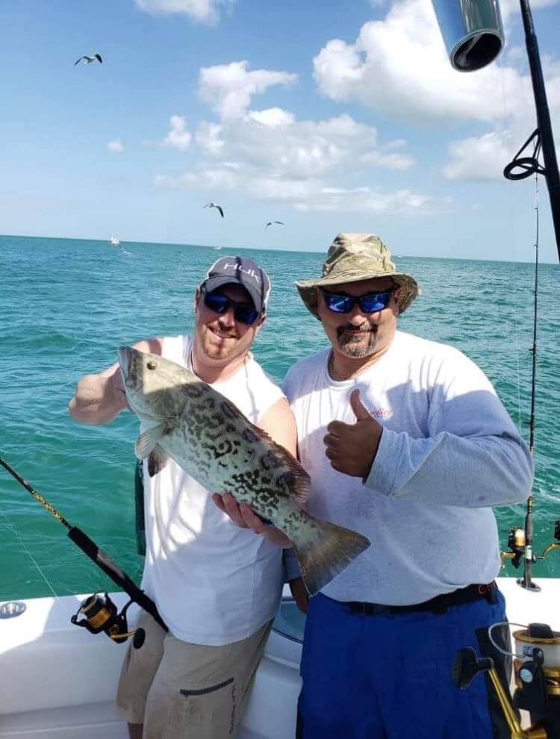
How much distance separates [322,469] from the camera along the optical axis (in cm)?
264

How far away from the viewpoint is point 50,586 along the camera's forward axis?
17.9 feet

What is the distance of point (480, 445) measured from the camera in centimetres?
199

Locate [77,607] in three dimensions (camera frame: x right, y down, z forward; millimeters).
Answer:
(-1295, 1523, 3387)

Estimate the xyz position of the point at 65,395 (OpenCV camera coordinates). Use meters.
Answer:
(-4.94, 0.59, 12.20)

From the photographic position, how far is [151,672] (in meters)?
2.86

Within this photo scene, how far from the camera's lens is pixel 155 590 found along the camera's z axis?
9.33 feet

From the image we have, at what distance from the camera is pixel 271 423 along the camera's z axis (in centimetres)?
275

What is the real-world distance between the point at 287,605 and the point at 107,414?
168 centimetres

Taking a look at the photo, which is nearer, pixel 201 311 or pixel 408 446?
pixel 408 446

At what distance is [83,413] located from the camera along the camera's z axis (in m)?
3.08

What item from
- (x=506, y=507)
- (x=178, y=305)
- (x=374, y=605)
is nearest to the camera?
(x=374, y=605)

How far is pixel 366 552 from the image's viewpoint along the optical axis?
96.9 inches

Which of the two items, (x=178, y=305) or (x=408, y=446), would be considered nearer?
(x=408, y=446)

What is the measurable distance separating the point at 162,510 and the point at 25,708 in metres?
1.59

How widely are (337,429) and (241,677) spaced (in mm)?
1606

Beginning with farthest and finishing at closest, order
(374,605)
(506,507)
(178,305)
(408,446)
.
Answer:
(178,305)
(506,507)
(374,605)
(408,446)

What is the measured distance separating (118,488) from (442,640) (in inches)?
270

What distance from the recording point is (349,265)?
8.93 feet

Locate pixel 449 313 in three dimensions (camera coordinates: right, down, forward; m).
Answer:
(8.46, -2.81, 26.41)

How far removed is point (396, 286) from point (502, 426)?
984 mm

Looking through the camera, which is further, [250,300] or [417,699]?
[250,300]

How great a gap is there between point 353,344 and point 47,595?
5162mm
